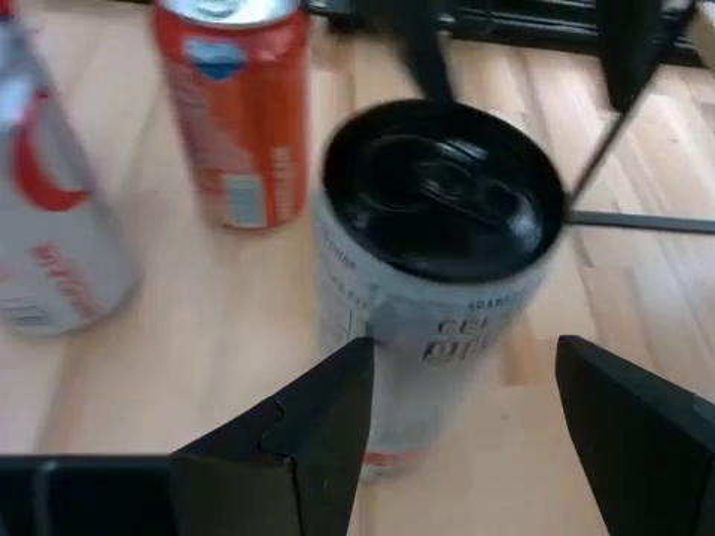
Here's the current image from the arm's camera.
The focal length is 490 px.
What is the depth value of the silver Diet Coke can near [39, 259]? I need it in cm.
18.2 cm
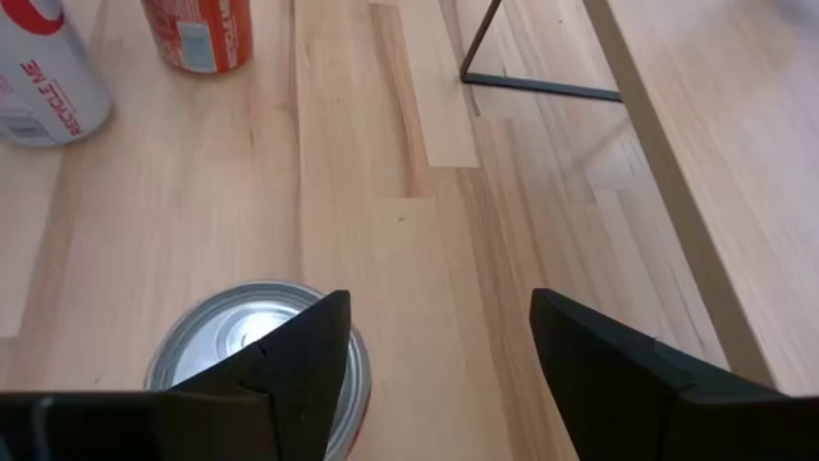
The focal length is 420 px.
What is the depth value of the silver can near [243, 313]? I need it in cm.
11.7 cm
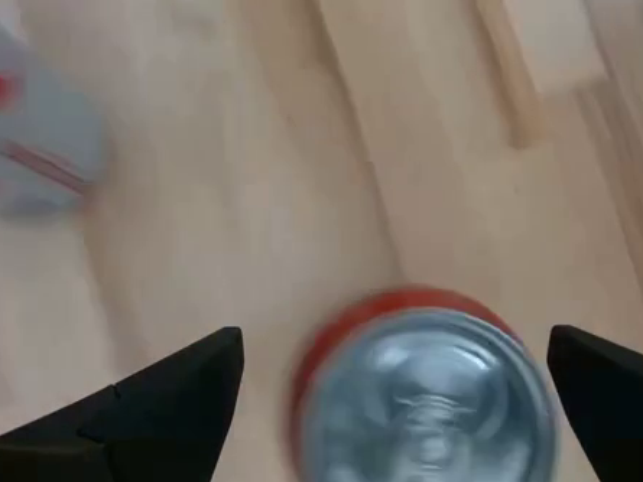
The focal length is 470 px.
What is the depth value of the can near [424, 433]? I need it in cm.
18.9 cm
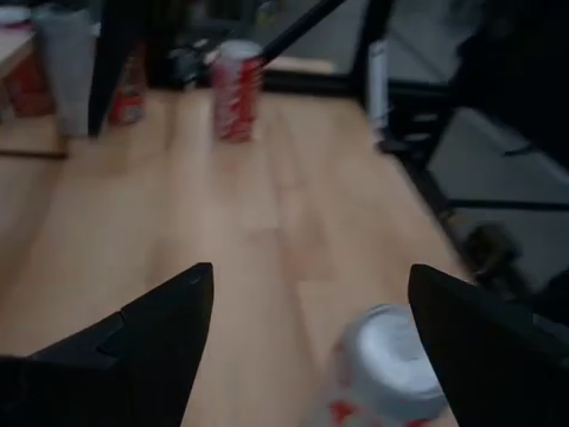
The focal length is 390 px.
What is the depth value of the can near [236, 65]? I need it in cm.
48.0 cm
